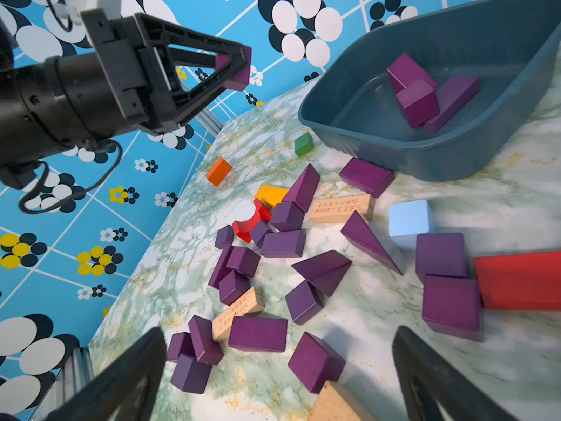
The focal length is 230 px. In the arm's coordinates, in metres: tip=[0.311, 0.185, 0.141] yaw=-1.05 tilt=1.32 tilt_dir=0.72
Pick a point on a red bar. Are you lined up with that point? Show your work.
Red bar: pixel (536, 281)
Going straight down, the gripper lands at: (383, 394)
Error right in the picture ~ 0.111 m
Error up in the picture ~ 0.040 m
Picture right, in the arm's axes = (cos(yaw), sin(yaw)) = (cos(-1.05), sin(-1.05)) = (0.498, -0.867)
Picture up, in the arm's axes = (-sin(yaw), cos(yaw)) = (0.867, 0.498)
Move = error right * picture right + error up * picture up = 0.111 * (0.498, -0.867) + 0.040 * (0.867, 0.498) = (0.090, -0.076) m
Target = tip + move = (0.311, 0.185) + (0.090, -0.076) = (0.401, 0.109) m
Length of the move = sqrt(0.090**2 + (-0.076)**2) = 0.118 m
Lined up (within 0.02 m)? 0.118 >= 0.02, so no
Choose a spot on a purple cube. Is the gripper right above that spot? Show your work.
Purple cube: pixel (316, 364)
Going straight down, the gripper lands at: (383, 394)
Error right in the picture ~ -0.036 m
Error up in the picture ~ 0.016 m
Picture right, in the arm's axes = (cos(yaw), sin(yaw)) = (cos(-1.05), sin(-1.05)) = (0.498, -0.867)
Picture up, in the arm's axes = (-sin(yaw), cos(yaw)) = (0.867, 0.498)
Move = error right * picture right + error up * picture up = -0.036 * (0.498, -0.867) + 0.016 * (0.867, 0.498) = (-0.004, 0.039) m
Target = tip + move = (0.311, 0.185) + (-0.004, 0.039) = (0.307, 0.224) m
Length of the move = sqrt((-0.004)**2 + 0.039**2) = 0.039 m
Lined up (within 0.02 m)? 0.039 >= 0.02, so no
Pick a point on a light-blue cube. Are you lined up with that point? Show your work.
Light-blue cube: pixel (410, 218)
Going straight down, the gripper lands at: (383, 394)
Error right in the picture ~ 0.065 m
Error up in the picture ~ 0.101 m
Picture right, in the arm's axes = (cos(yaw), sin(yaw)) = (cos(-1.05), sin(-1.05)) = (0.498, -0.867)
Picture up, in the arm's axes = (-sin(yaw), cos(yaw)) = (0.867, 0.498)
Move = error right * picture right + error up * picture up = 0.065 * (0.498, -0.867) + 0.101 * (0.867, 0.498) = (0.120, -0.006) m
Target = tip + move = (0.311, 0.185) + (0.120, -0.006) = (0.431, 0.179) m
Length of the move = sqrt(0.120**2 + (-0.006)**2) = 0.120 m
Lined up (within 0.02 m)? 0.120 >= 0.02, so no
